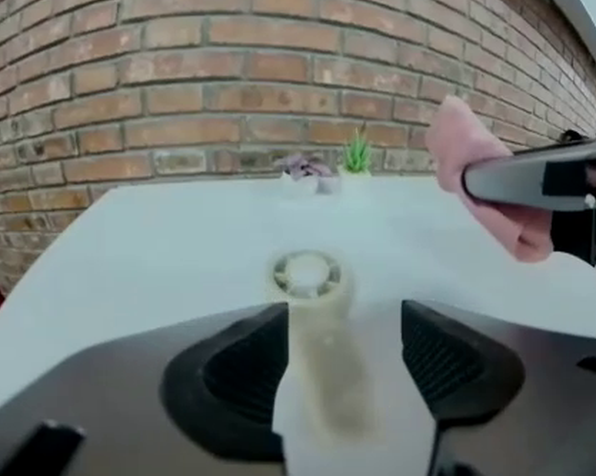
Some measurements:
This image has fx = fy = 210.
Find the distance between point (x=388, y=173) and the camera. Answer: The camera is 0.452 meters from point (x=388, y=173).
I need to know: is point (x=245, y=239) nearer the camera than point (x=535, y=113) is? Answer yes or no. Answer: yes
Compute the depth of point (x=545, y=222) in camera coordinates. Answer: 0.081 meters from the camera.
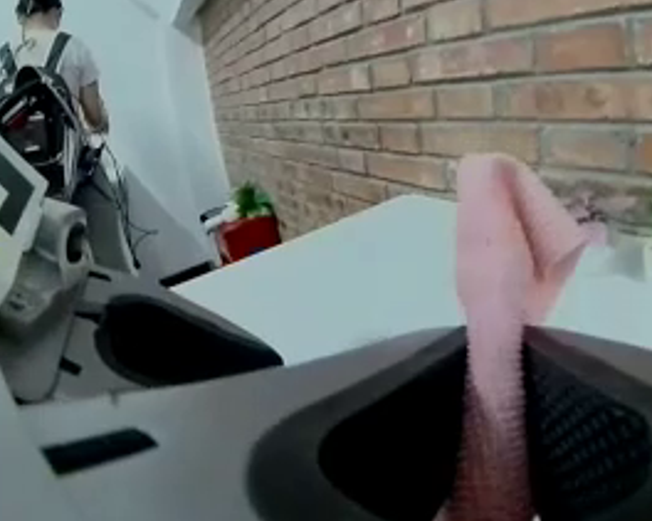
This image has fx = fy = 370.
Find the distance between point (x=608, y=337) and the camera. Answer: The camera is 0.223 meters from point (x=608, y=337).
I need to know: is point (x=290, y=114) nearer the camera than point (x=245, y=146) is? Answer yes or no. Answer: yes
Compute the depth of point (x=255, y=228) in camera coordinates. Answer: 1.468 meters from the camera.
